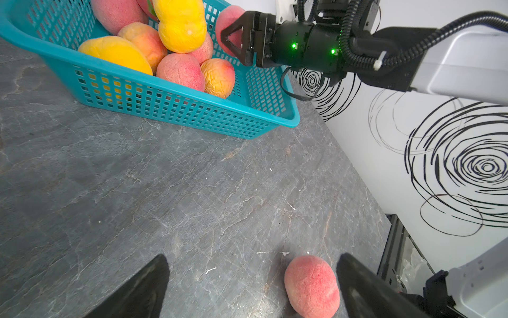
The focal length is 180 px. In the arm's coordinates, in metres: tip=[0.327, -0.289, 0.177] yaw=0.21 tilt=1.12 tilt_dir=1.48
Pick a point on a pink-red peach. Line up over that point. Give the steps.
Pink-red peach: pixel (309, 276)
Where the gripper would land: (179, 273)
Error right in the picture ≈ 0.162 m
Error up in the picture ≈ -0.003 m
Picture right, in the arm's axes = (cos(yaw), sin(yaw)) = (cos(0.21), sin(0.21)) = (0.978, 0.208)
Picture up, in the arm's axes = (-sin(yaw), cos(yaw)) = (-0.208, 0.978)
Move = error right × picture right + error up × picture up = 0.162 × (0.978, 0.208) + (-0.003) × (-0.208, 0.978) = (0.159, 0.031) m
New position = tip + move = (0.327, -0.289) + (0.159, 0.031) = (0.486, -0.258) m
Length of the move = √(0.159² + 0.031²) = 0.162 m
Already lined up (within 0.02 m)? 0.162 ≥ 0.02, so no
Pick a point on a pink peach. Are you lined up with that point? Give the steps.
Pink peach: pixel (117, 13)
Where the gripper would land: (179, 273)
Error right in the picture ≈ -0.168 m
Error up in the picture ≈ 0.305 m
Picture right, in the arm's axes = (cos(yaw), sin(yaw)) = (cos(0.21), sin(0.21)) = (0.978, 0.208)
Picture up, in the arm's axes = (-sin(yaw), cos(yaw)) = (-0.208, 0.978)
Move = error right × picture right + error up × picture up = -0.168 × (0.978, 0.208) + 0.305 × (-0.208, 0.978) = (-0.228, 0.263) m
New position = tip + move = (0.327, -0.289) + (-0.228, 0.263) = (0.099, -0.026) m
Length of the move = √((-0.228)² + 0.263²) = 0.348 m
Lined up (within 0.02 m)? 0.348 ≥ 0.02, so no
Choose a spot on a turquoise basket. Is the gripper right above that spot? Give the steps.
Turquoise basket: pixel (48, 27)
Where the gripper would land: (179, 273)
Error right in the picture ≈ -0.195 m
Error up in the picture ≈ 0.205 m
Picture right, in the arm's axes = (cos(yaw), sin(yaw)) = (cos(0.21), sin(0.21)) = (0.978, 0.208)
Picture up, in the arm's axes = (-sin(yaw), cos(yaw)) = (-0.208, 0.978)
Move = error right × picture right + error up × picture up = -0.195 × (0.978, 0.208) + 0.205 × (-0.208, 0.978) = (-0.233, 0.160) m
New position = tip + move = (0.327, -0.289) + (-0.233, 0.160) = (0.094, -0.129) m
Length of the move = √((-0.233)² + 0.160²) = 0.283 m
Lined up (within 0.02 m)? 0.283 ≥ 0.02, so no
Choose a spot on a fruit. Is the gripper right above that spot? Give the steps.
Fruit: pixel (178, 70)
Where the gripper would land: (179, 273)
Error right in the picture ≈ -0.068 m
Error up in the picture ≈ 0.235 m
Picture right, in the arm's axes = (cos(yaw), sin(yaw)) = (cos(0.21), sin(0.21)) = (0.978, 0.208)
Picture up, in the arm's axes = (-sin(yaw), cos(yaw)) = (-0.208, 0.978)
Move = error right × picture right + error up × picture up = -0.068 × (0.978, 0.208) + 0.235 × (-0.208, 0.978) = (-0.115, 0.216) m
New position = tip + move = (0.327, -0.289) + (-0.115, 0.216) = (0.212, -0.073) m
Length of the move = √((-0.115)² + 0.216²) = 0.245 m
Lined up (within 0.02 m)? 0.245 ≥ 0.02, so no
